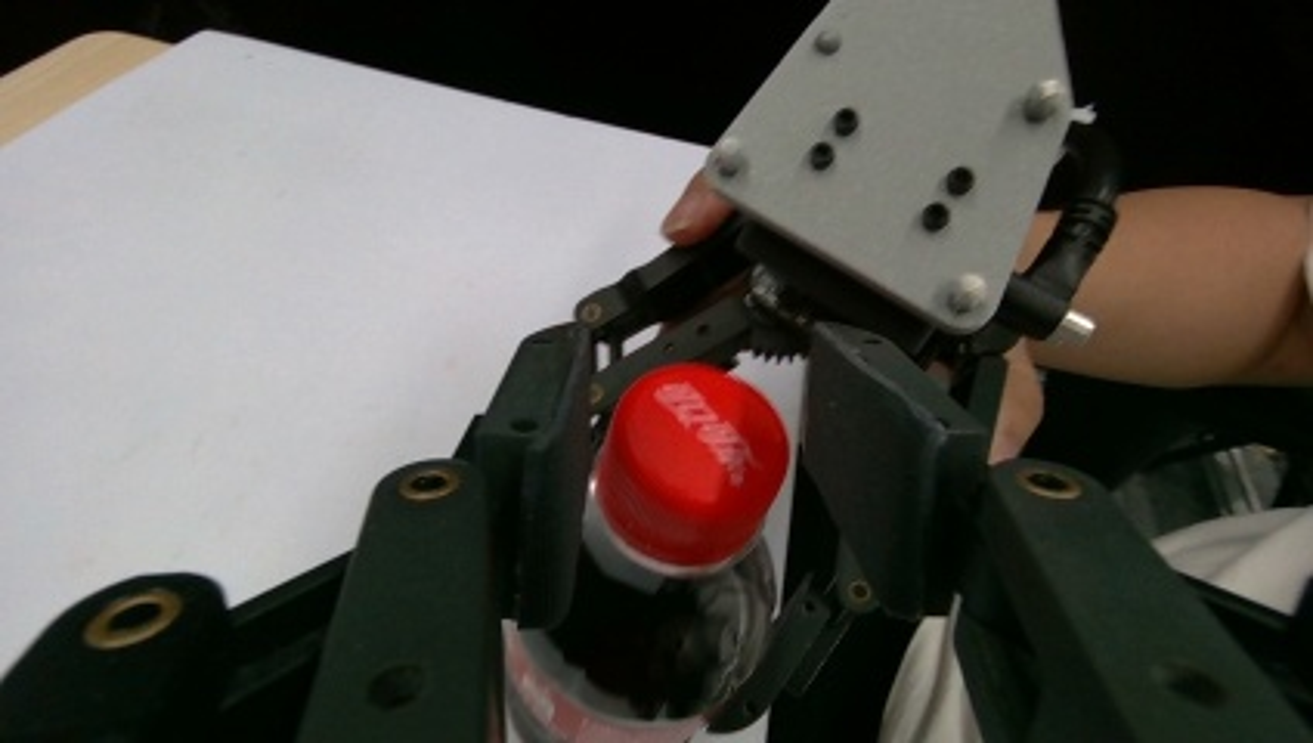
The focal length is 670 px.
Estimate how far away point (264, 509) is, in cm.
28.5
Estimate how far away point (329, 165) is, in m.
0.430
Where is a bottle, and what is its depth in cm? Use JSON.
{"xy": [627, 673], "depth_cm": 13.0}
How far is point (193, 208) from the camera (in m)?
0.386
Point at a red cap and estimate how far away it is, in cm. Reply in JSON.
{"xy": [695, 450], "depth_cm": 10.9}
